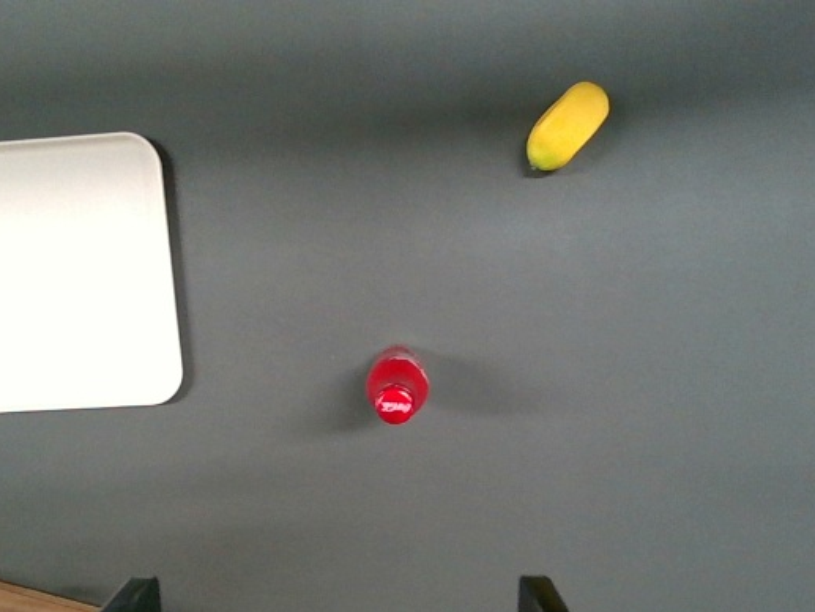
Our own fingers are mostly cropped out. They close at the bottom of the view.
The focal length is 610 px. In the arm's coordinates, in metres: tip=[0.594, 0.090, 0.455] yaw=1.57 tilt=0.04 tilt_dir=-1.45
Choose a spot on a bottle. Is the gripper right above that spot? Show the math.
Bottle: pixel (398, 385)
Going straight down, the gripper lands at: (374, 403)
Gap right in the picture ≈ 0.017 m
Gap up in the picture ≈ 0.010 m
Picture right, in the arm's axes = (cos(yaw), sin(yaw)) = (cos(1.57), sin(1.57)) = (0.001, 1.000)
Picture up, in the arm's axes = (-sin(yaw), cos(yaw)) = (-1.000, 0.001)
Move = gap right · picture right + gap up · picture up = 0.017 · (0.001, 1.000) + 0.010 · (-1.000, 0.001) = (-0.010, 0.017) m
Target = tip + move = (0.594, 0.090) + (-0.010, 0.017) = (0.584, 0.107) m
Length of the move = √((-0.010)² + 0.017²) = 0.01972 m
Lined up (within 0.02 m)? 0.01972 < 0.02, so yes
